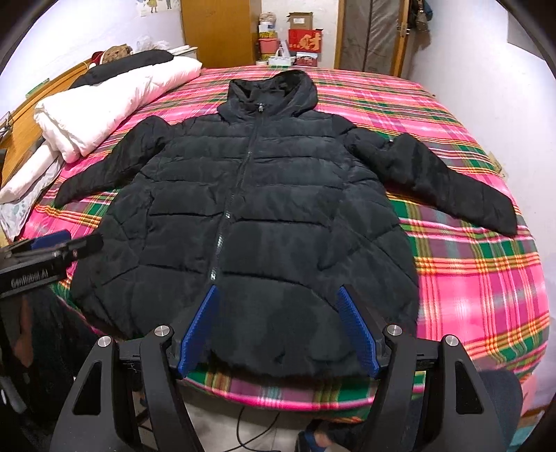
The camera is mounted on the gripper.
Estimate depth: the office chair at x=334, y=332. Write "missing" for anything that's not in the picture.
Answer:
missing
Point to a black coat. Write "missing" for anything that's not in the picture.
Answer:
x=243, y=208
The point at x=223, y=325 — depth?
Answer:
21 centimetres
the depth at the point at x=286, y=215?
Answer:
28 centimetres
